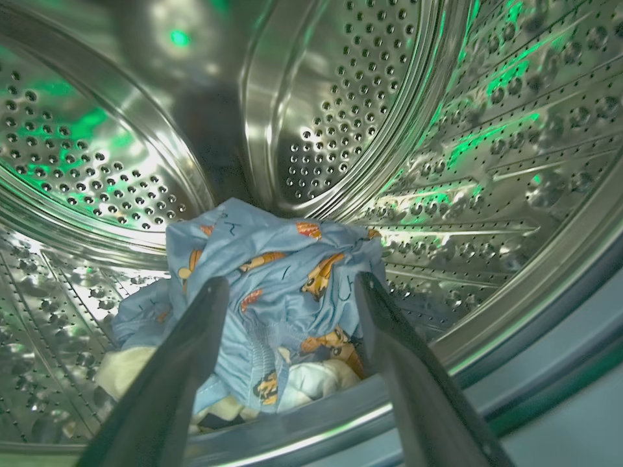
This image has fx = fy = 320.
Query: I need to know which is nearer the camera, the steel drum located at (47,149) or the clothes located at (281,259). Tell me briefly.
Result: The clothes, it seems.
Query: Quick one: depth of the spot at (0,198)? Tell me briefly.
Result: It's roughly 0.299 m from the lens.
Query: How far are the steel drum located at (47,149) and the clothes located at (281,259) from each other? Tell me briefly.
Result: I'd say 0.281 m.
Query: Where along the depth axis is the spot at (457,206), counting from the camera? Tell me briefly.
Result: I'd estimate 0.293 m.
